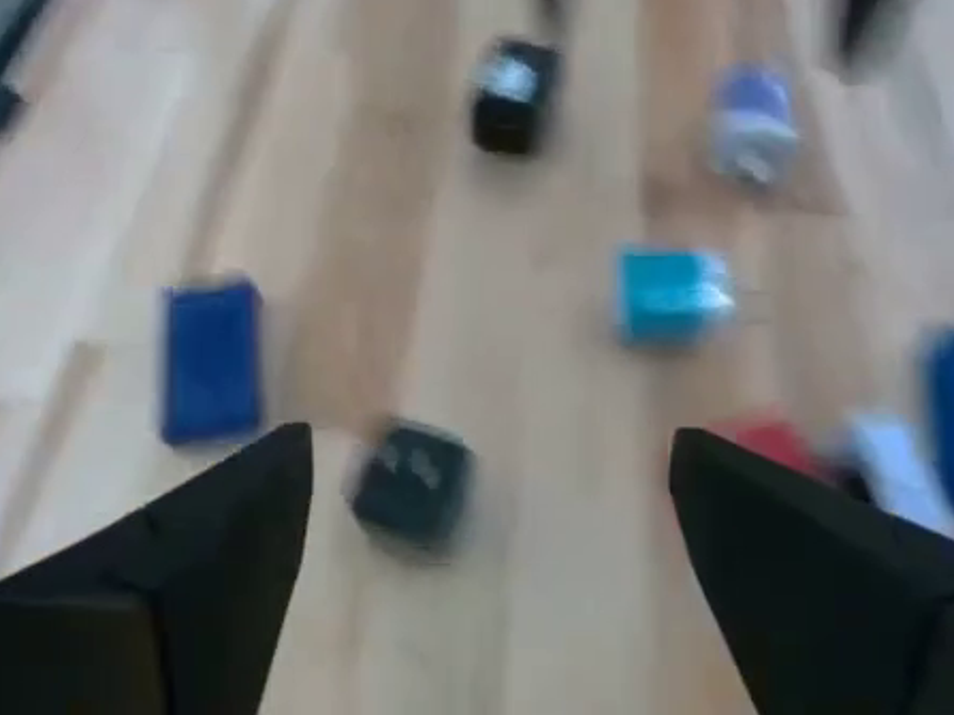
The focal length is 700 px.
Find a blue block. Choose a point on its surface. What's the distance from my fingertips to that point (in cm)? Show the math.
Where the fingertips would meet: at (498, 455), depth ≈ 10.9 cm
Blue block: at (212, 374), depth ≈ 24.6 cm
Forward = object depth - fingertip depth = 24.6 - 10.9 = 13.7 cm
Right of the fingertips ≈ -8.8 cm
Down from the fingertips ≈ -0.5 cm
Distance = √(forward² + right² + down²) = √(13.7² + (-8.8)² + (-0.5)²) = 16.3 cm
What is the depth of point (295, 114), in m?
0.332
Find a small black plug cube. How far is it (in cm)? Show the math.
Position in the image: (517, 84)
Edges: (499, 151), (526, 44)
Apparent size = √((526 - 499)² + (151 - 44)²) = 110 px
Real size ≈ 4.6 cm
Depth = focal length × real size / apparent size = 700 × 4.6 / 110 = 29.3 cm
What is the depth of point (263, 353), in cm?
26.8
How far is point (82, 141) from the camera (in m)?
0.332
